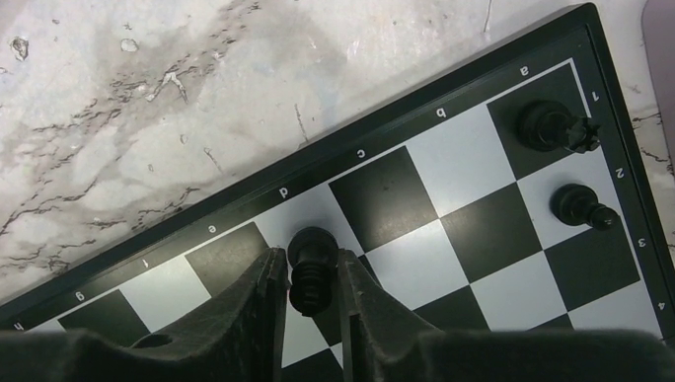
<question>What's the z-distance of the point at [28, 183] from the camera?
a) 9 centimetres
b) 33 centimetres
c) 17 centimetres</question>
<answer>c) 17 centimetres</answer>
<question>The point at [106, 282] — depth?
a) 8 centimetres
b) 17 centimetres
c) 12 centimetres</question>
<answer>b) 17 centimetres</answer>
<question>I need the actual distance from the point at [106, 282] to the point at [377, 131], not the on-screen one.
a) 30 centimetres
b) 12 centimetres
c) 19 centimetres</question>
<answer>b) 12 centimetres</answer>
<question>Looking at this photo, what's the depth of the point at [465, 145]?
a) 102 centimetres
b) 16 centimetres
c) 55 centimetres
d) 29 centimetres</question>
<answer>b) 16 centimetres</answer>
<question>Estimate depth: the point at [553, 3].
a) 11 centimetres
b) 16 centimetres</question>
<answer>b) 16 centimetres</answer>
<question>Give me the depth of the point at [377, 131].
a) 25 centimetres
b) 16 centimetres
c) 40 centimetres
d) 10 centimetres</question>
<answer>b) 16 centimetres</answer>
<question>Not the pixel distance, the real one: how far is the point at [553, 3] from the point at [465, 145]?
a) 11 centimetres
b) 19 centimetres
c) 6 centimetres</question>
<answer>c) 6 centimetres</answer>
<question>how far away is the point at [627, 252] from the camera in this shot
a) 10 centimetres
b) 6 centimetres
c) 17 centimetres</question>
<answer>c) 17 centimetres</answer>
